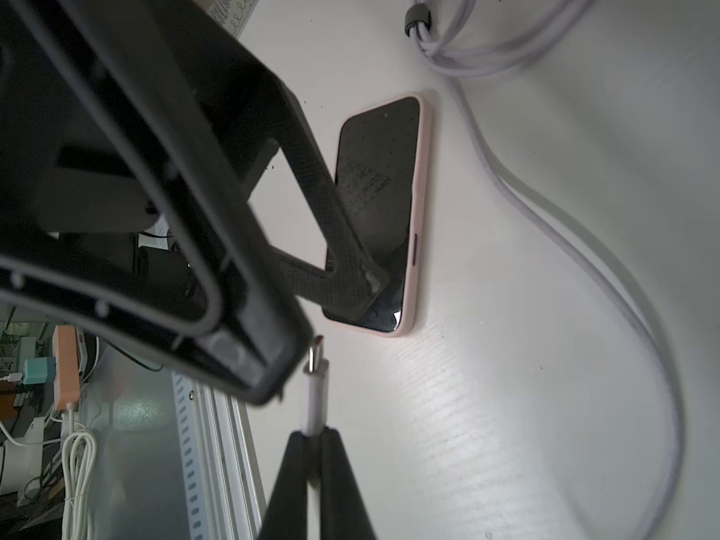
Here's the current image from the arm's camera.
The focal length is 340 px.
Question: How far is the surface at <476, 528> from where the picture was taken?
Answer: About 191 millimetres.

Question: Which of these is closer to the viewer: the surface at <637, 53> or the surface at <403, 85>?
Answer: The surface at <637, 53>.

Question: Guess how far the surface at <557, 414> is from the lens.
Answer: About 176 millimetres.

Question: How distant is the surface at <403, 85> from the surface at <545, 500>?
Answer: About 243 millimetres.

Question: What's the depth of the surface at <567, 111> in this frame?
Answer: About 188 millimetres.

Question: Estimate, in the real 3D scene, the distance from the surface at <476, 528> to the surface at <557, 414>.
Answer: About 71 millimetres.

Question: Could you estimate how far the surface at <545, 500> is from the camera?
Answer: About 176 millimetres.

